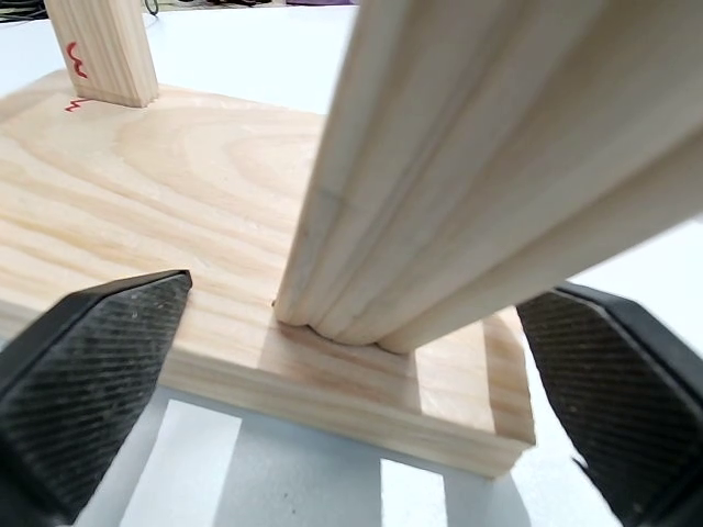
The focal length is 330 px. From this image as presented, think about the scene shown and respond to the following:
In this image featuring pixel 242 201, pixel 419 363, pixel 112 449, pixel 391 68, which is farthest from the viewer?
pixel 242 201

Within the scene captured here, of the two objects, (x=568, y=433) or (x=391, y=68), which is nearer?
(x=391, y=68)

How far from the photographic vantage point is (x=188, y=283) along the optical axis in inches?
3.66

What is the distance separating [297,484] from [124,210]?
0.348 feet

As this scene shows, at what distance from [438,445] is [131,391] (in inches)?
3.00

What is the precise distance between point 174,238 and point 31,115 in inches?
4.87

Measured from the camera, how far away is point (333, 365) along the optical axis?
8.6 cm

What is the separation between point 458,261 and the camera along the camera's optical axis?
60 millimetres

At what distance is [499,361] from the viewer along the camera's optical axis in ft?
0.30

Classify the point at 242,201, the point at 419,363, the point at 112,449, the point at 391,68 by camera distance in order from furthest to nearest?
the point at 242,201
the point at 419,363
the point at 112,449
the point at 391,68

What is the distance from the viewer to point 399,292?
67mm

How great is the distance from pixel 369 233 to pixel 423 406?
0.05 metres

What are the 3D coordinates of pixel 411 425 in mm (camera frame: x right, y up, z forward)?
(15, -38, 83)

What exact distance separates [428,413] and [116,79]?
0.20 metres

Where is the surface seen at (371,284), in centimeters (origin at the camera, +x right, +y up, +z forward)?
(0.4, -0.2, 6.6)

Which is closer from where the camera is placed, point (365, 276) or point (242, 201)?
point (365, 276)

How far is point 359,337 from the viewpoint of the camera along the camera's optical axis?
8.7cm

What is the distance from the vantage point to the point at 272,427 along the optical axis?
0.332 ft

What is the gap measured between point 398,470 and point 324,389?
3.9 centimetres

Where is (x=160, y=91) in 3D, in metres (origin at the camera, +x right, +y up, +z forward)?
(-0.105, 0.101, 0.185)

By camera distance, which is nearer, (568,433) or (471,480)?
(568,433)

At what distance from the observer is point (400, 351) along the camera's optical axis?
0.09 metres

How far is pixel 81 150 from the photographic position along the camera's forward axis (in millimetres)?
138
